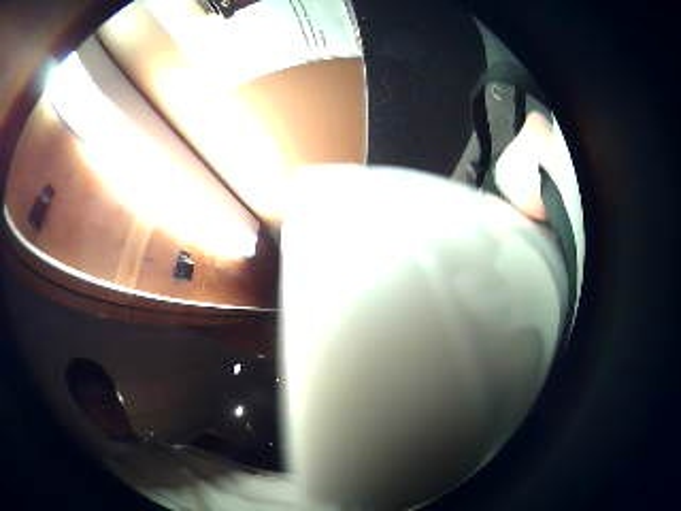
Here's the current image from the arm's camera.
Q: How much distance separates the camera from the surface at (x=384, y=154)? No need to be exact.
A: That's 29 cm.
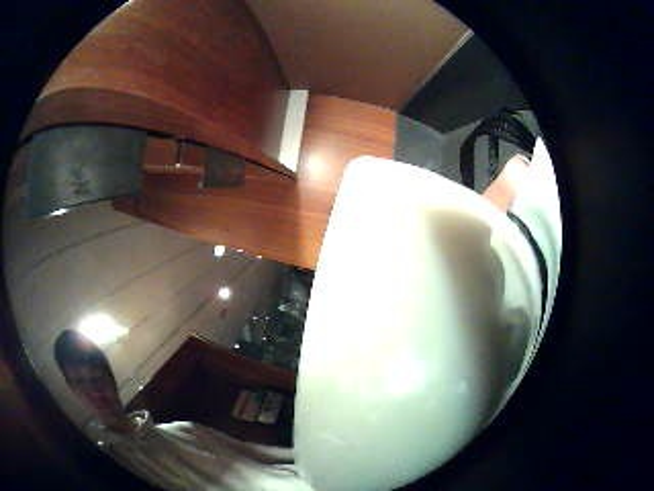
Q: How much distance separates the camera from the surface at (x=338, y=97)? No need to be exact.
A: That's 43 cm.
